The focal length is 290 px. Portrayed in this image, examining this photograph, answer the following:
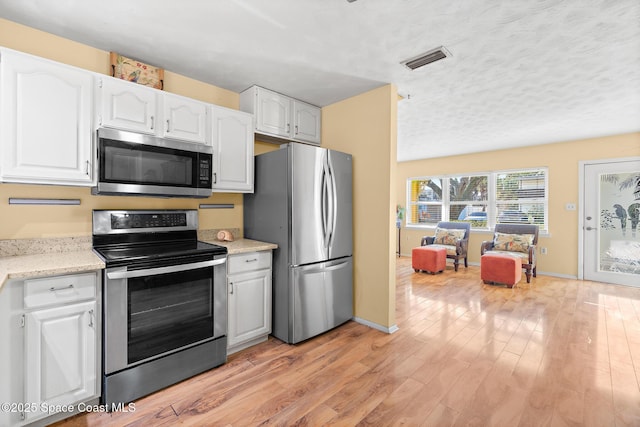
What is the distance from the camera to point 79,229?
2.19 metres

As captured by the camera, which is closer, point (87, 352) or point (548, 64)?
point (87, 352)

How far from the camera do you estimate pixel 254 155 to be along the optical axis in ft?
10.4

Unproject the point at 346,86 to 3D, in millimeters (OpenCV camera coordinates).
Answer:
(276, -1322, 2975)

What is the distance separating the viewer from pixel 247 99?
3004mm

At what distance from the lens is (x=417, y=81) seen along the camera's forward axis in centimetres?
288

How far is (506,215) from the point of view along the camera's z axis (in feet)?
19.8

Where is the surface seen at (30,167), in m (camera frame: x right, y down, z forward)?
(-1.82, -0.29, 1.80)

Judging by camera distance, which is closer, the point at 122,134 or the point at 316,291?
the point at 122,134

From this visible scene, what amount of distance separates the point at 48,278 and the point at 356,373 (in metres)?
2.11

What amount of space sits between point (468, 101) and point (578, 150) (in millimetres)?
3353

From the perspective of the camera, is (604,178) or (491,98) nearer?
(491,98)

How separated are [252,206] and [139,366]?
5.46ft

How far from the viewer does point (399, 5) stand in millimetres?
1778

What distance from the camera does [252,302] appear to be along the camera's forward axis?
101 inches

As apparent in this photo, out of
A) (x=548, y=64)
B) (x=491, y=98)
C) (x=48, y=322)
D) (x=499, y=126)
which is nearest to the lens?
(x=48, y=322)

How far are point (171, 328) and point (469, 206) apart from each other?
644 cm

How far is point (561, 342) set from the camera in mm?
2721

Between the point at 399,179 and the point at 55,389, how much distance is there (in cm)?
745

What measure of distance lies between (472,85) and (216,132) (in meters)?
2.62

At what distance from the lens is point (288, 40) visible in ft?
7.14

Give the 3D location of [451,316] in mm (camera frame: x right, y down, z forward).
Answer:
(1547, 1212, 3363)

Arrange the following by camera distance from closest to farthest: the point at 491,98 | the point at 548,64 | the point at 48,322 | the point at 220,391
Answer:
the point at 48,322, the point at 220,391, the point at 548,64, the point at 491,98
